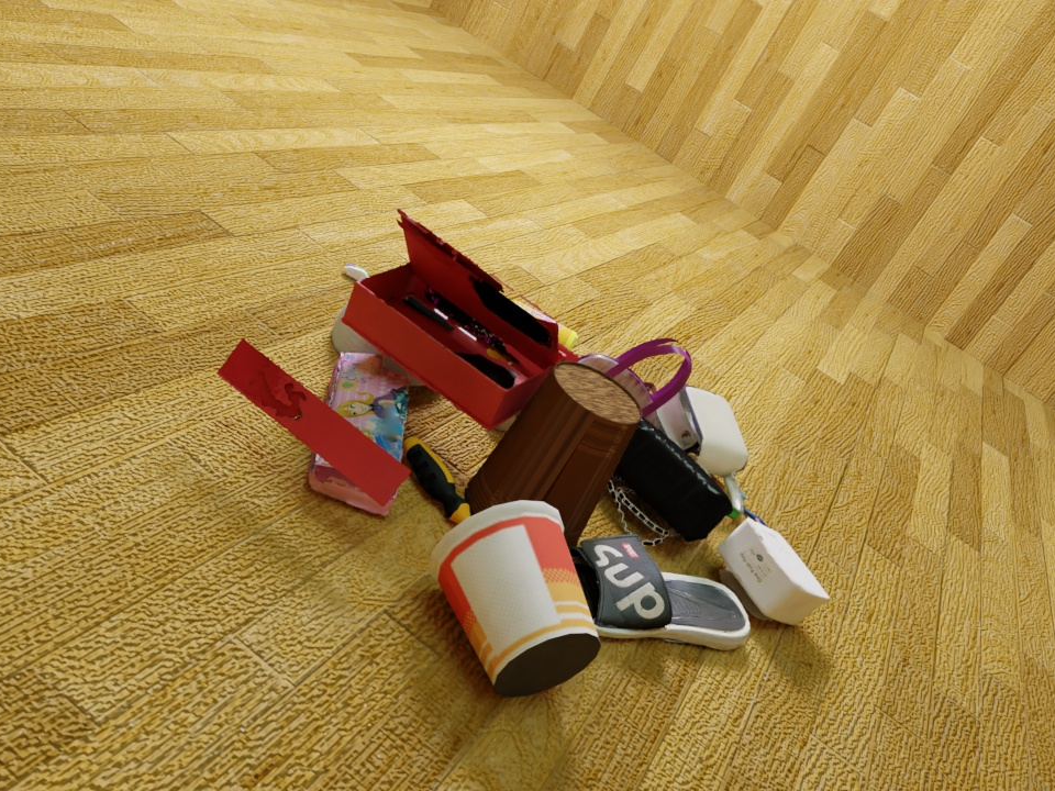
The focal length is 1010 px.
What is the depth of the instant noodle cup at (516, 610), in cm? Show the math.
Endpoints: (485, 509), (546, 690)
Physical size ~ 16.1 cm
Size in pixels = sqrt((546 - 485)**2 + (690 - 509)**2) = 191 px
Distance from the camera = focal length * physical size / size in pixels = 1010 * 16.1 / 191 = 85.1 cm
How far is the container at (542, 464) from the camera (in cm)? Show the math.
Endpoints: (561, 362), (477, 512)
Physical size ~ 17.5 cm
Size in pixels = sqrt((561 - 477)**2 + (512 - 362)**2) = 172 px
Distance from the camera = focal length * physical size / size in pixels = 1010 * 17.5 / 172 = 102.8 cm
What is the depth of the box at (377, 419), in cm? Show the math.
Endpoints: (382, 359), (346, 504)
Physical size ~ 15.1 cm
Size in pixels = sqrt((382 - 346)**2 + (504 - 359)**2) = 149 px
Distance from the camera = focal length * physical size / size in pixels = 1010 * 15.1 / 149 = 102.4 cm
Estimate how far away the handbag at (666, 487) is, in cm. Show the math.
Endpoints: (626, 446), (718, 525)
Physical size ~ 14.3 cm
Size in pixels = sqrt((718 - 626)**2 + (525 - 446)**2) = 121 px
Distance from the camera = focal length * physical size / size in pixels = 1010 * 14.3 / 121 = 119.4 cm
